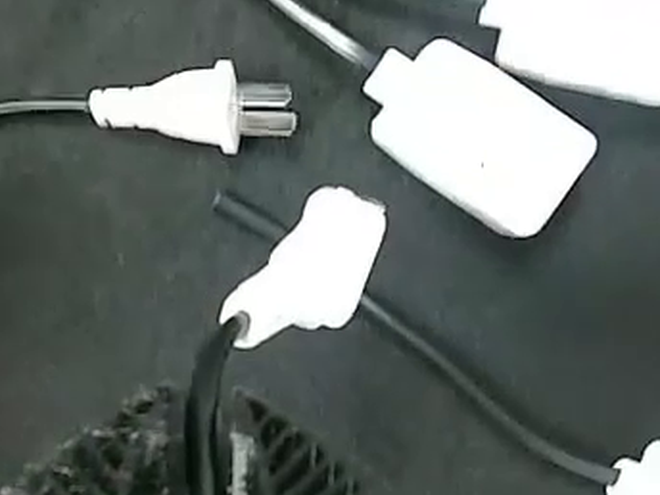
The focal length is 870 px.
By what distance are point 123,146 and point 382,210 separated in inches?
2.87

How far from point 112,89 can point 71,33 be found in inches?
0.71

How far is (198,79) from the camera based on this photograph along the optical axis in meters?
0.225

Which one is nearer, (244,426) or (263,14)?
(244,426)

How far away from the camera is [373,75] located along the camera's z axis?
0.227 m

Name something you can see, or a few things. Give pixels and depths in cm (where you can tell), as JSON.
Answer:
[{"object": "cord", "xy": [212, 396]}, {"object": "socket", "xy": [482, 133], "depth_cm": 22.4}]

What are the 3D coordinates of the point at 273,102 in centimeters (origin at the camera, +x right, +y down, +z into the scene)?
(-1.5, -3.9, 23.4)

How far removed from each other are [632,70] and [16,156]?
16.2cm

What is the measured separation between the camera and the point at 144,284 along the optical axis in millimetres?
240

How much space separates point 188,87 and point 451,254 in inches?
3.32

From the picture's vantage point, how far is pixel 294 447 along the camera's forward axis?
0.120 metres

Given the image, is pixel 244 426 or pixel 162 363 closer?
pixel 244 426

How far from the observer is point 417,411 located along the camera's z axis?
0.809 ft

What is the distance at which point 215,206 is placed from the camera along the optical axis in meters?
0.239

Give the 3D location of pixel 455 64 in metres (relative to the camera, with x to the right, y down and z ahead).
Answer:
(0.031, -0.045, 0.222)

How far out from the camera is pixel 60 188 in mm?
237

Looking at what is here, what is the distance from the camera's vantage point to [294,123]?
0.235 metres
